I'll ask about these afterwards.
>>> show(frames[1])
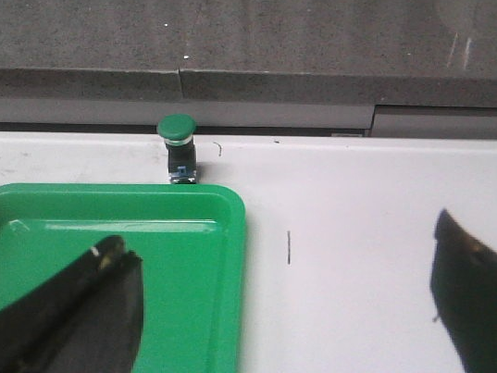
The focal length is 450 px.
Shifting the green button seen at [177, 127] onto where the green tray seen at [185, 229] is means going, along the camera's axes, 1.0 cm right, 10.1 cm down and 0.6 cm back.
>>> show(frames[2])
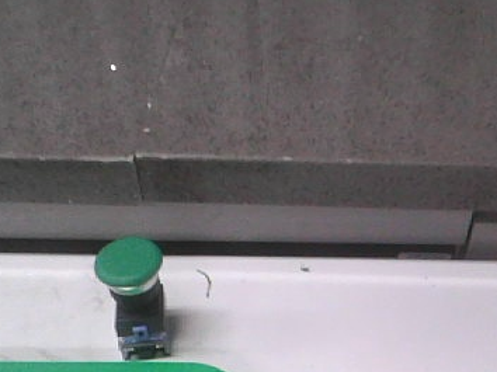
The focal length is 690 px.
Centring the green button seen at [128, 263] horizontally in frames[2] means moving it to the right.
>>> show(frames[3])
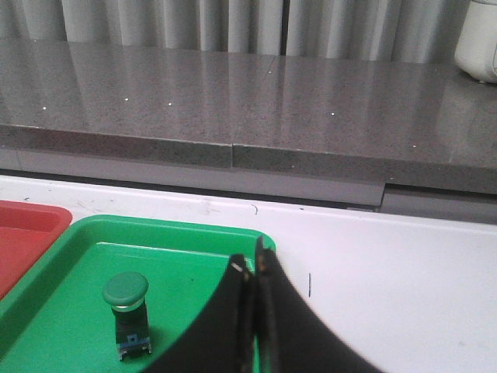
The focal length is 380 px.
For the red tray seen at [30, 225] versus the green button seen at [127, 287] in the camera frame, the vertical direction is up.
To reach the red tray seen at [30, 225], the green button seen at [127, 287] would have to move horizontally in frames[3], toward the left.
